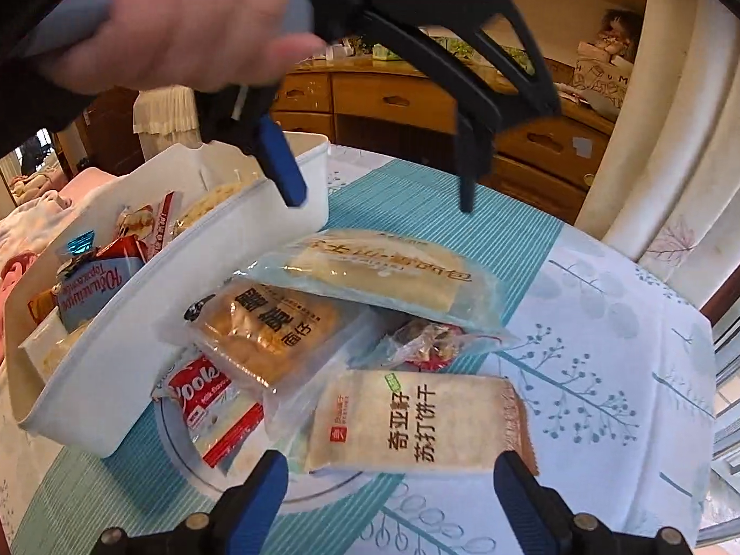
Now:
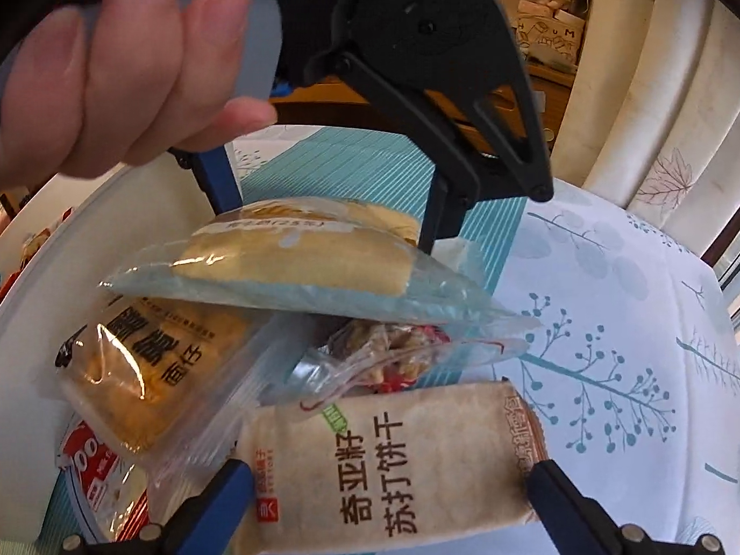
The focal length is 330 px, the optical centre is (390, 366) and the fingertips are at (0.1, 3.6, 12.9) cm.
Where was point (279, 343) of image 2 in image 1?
[363, 331]
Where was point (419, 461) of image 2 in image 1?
[441, 418]
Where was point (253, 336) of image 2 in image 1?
[347, 324]
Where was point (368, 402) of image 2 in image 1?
[415, 376]
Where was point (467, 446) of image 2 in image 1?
[473, 414]
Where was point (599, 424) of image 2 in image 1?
[571, 422]
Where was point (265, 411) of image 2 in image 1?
[348, 372]
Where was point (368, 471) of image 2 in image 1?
[409, 418]
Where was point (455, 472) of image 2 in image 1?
[463, 429]
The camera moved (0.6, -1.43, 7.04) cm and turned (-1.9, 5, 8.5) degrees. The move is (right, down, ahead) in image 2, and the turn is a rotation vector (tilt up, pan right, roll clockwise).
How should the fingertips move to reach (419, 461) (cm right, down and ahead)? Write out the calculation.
Match in image 1: (441, 418)
Lens distortion: small
With the camera's turn undone = (441, 418) rotated by (1.9, -5, -8.5) degrees = (418, 401)
Parallax in y = 401 − 461 = -60 px
Pixels from centre = 401 − 366 = 35 px
Depth = (focal length × move down − pixels from centre × move ahead) ÷ parallax = (330 × (-1.43) − 35 × 7.04) ÷ (-60) = (-471.9 − 246.4) ÷ (-60) = -718.3 ÷ (-60) = 12.0 cm
Right of the camera ≈ 1.1 cm
Down from the camera ≈ 3.6 cm
From the fingertips = (right, down, depth) − fingertips = (1.1, 3.6, 12.0) − (0.1, 3.6, 12.9) = (1.0, 0.0, -0.9) cm
Between the fingers? yes
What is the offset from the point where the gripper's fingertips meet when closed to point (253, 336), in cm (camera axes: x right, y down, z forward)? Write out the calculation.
Match in image 1: (347, 324)
Lens distortion: too large to triangulate
Depth by eye ≈ 11.2 cm
Right of the camera ≈ -5.0 cm
Down from the camera ≈ -1.1 cm
From the fingertips = (right, down, depth) − fingertips = (-5.0, -1.1, 11.2) − (0.1, 3.6, 12.9) = (-5.1, -4.7, -1.7) cm
Between the fingers? no
